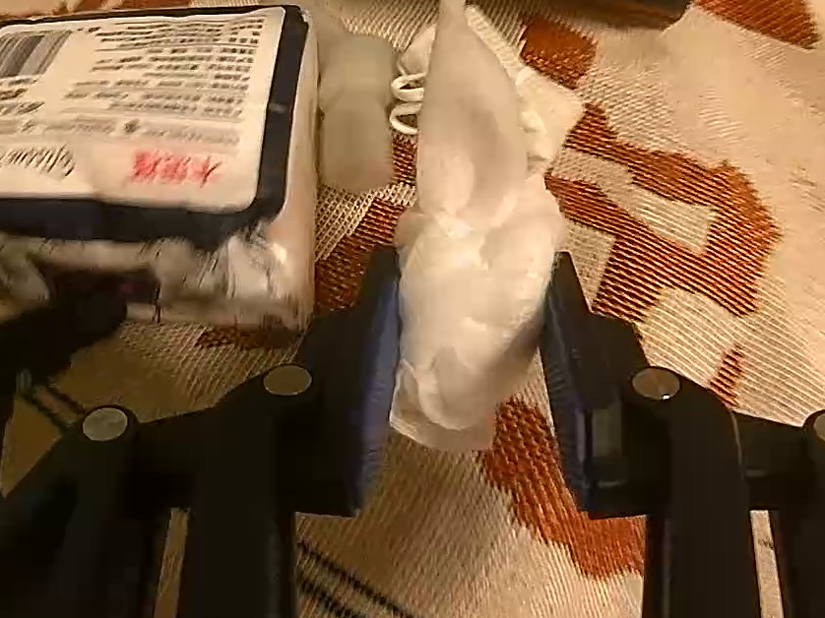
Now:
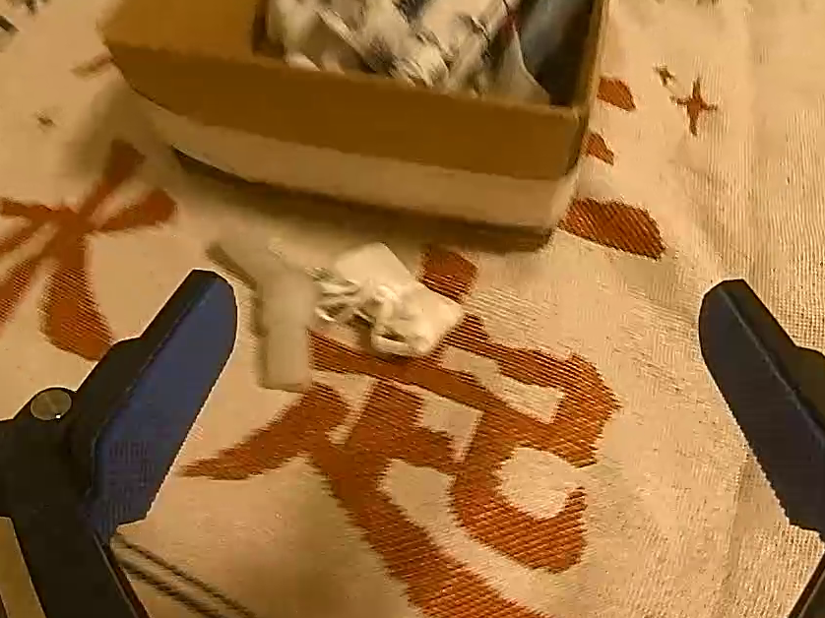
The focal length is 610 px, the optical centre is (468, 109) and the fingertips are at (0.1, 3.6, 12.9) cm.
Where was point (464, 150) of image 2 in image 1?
out of view
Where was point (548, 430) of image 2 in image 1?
[699, 264]
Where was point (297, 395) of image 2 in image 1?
[367, 205]
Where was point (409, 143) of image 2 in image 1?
out of view
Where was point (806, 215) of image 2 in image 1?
out of view
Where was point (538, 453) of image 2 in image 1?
[687, 296]
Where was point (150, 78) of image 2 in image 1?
out of view
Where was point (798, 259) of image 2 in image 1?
out of view
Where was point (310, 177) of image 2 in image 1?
out of view
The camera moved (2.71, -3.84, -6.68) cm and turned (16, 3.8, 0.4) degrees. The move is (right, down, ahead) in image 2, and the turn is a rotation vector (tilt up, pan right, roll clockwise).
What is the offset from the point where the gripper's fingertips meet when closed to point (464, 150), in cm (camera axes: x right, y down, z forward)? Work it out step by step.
Same point in image 1: out of view, so can't triangulate
Depth by eye ≈ 23.5 cm
Right of the camera = (x − centre x) × depth / focal length = (464 − 468) × 23.5 / 610 = -0.2 cm
Down from the camera = (y − centre y) × depth / focal length = (150 − 109) × 23.5 / 610 = 1.6 cm
From the fingertips = (right, down, depth) − fingertips = (-0.2, 1.6, 23.5) − (0.1, 3.6, 12.9) = (-0.3, -2.0, 10.6) cm
Between the fingers? no
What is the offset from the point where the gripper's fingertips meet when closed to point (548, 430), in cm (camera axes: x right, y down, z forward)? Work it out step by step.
Same point in image 1: (699, 264)
Lens distortion: noticeable, but triangulation still works here
Without the rotation = (699, 264) rotated by (-16, -3.8, -0.4) degrees = (680, 456)
Shift in x = 680 − 548 = 132 px
Pixels from centre = 680 − 468 = 212 px
Depth = (focal length × move right − pixels from centre × move ahead) / shift = (610 × 2.71 − 212 × (-6.68)) / 132 = (1653.1 − (-1416.16)) / 132 = 3069.26 / 132 = 23.3 cm
Right of the camera ≈ 3.4 cm
Down from the camera ≈ 13.7 cm
From the fingertips = (right, down, depth) − fingertips = (3.4, 13.7, 23.3) − (0.1, 3.6, 12.9) = (3.3, 10.1, 10.4) cm
Between the fingers? no
